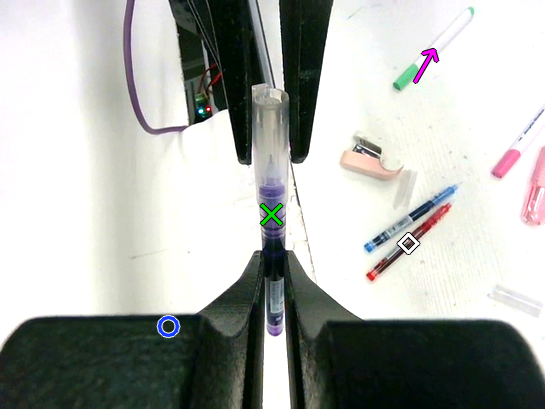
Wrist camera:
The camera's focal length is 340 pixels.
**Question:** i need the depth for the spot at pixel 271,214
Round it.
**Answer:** 12 cm.

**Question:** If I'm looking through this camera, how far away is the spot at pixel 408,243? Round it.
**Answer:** 35 cm.

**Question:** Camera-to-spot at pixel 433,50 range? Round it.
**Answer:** 39 cm.

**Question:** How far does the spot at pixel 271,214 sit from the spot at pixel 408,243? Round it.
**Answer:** 27 cm.

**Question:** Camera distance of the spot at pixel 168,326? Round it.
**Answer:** 3 cm.

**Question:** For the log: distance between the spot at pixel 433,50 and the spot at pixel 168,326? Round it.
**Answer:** 45 cm.

